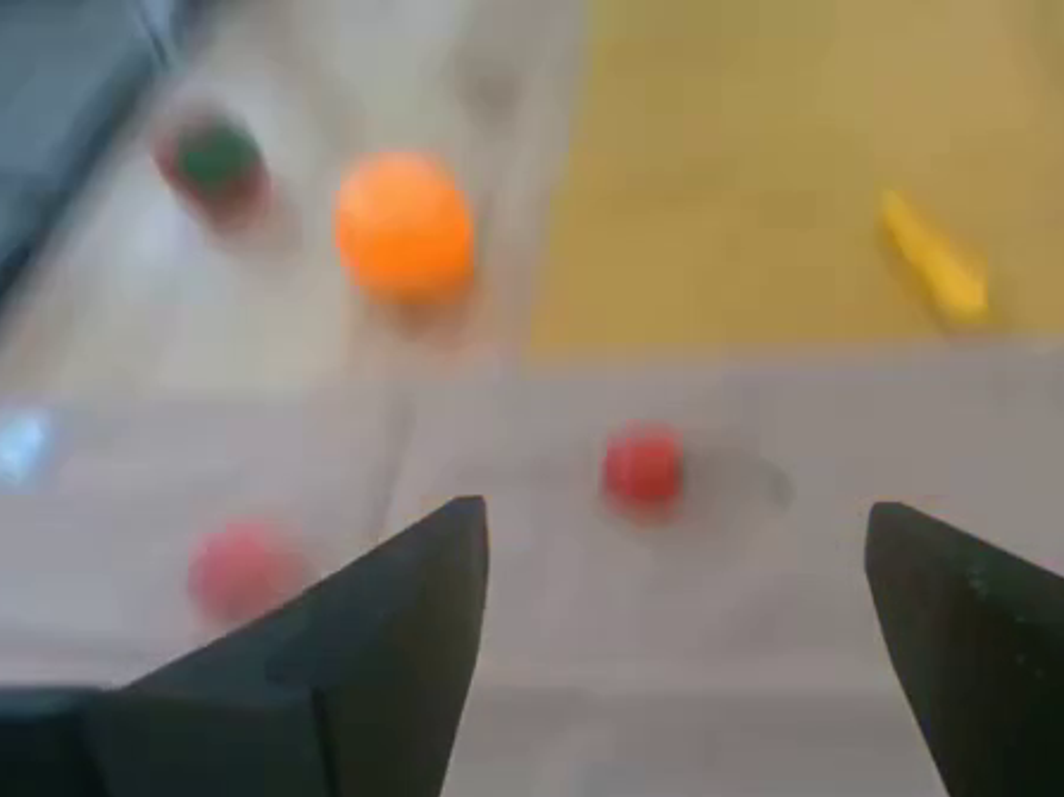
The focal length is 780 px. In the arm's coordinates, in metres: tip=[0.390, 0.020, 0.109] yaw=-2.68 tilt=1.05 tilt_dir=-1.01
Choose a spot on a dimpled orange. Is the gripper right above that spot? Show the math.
Dimpled orange: pixel (403, 227)
Spot straight below the gripper: (724, 775)
Error right in the image ≈ -0.097 m
Error up in the image ≈ 0.179 m
Image right, in the arm's axes = (cos(yaw), sin(yaw)) = (cos(-2.68), sin(-2.68)) = (-0.895, -0.445)
Image up, in the arm's axes = (-sin(yaw), cos(yaw)) = (0.445, -0.895)
Move = error right × image right + error up × image up = -0.097 × (-0.895, -0.445) + 0.179 × (0.445, -0.895) = (0.166, -0.117) m
Goal = tip + move = (0.390, 0.020) + (0.166, -0.117) = (0.556, -0.097) m
Length of the move = √(0.166² + (-0.117)²) = 0.203 m
Lined up (within 0.02 m)? 0.203 ≥ 0.02, so no
